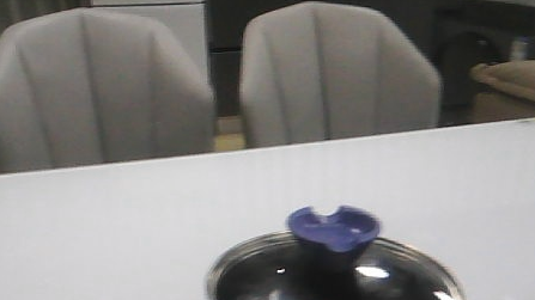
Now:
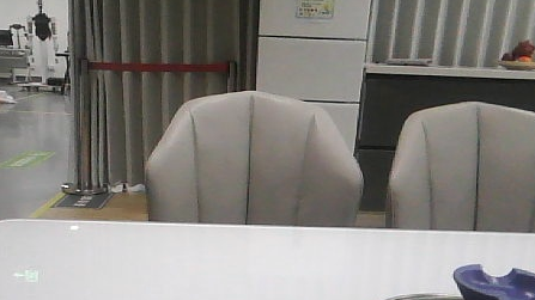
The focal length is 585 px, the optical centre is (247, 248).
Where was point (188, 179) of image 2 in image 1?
[27, 116]
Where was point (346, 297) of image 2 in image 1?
[205, 232]
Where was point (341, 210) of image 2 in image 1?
[198, 129]
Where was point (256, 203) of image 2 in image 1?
[109, 132]
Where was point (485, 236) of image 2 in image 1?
[327, 145]
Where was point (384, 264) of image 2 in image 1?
[240, 191]
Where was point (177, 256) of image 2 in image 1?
[25, 214]
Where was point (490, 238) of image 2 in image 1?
[336, 147]
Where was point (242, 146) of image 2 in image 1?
[81, 72]
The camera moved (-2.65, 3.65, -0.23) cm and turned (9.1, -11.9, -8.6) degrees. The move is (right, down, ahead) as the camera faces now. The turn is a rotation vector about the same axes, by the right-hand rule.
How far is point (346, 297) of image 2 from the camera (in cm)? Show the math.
Same point in image 1: (205, 232)
Lens distortion: small
Without the rotation = (205, 232) rotated by (-9.1, 11.9, 8.6) degrees = (323, 329)
Parallax in y = 329 - 297 = 32 px
Pixels from centre = 329 - 248 = 81 px
Depth = (focal length * move down - pixels from centre * move ahead) / parallax = (585 * 3.65 - 81 * (-0.23)) / 32 = (2135.25 - (-18.63)) / 32 = 2153.88 / 32 = 67.3 cm
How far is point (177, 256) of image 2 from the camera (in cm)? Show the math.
Same point in image 1: (25, 214)
Lens distortion: small
Without the rotation = (25, 214) rotated by (-9.1, 11.9, 8.6) degrees = (156, 284)
Parallax in y = 284 - 256 = 28 px
Pixels from centre = 284 - 248 = 36 px
Depth = (focal length * move down - pixels from centre * move ahead) / parallax = (585 * 3.65 - 36 * (-0.23)) / 28 = (2135.25 - (-8.28)) / 28 = 2143.53 / 28 = 76.6 cm
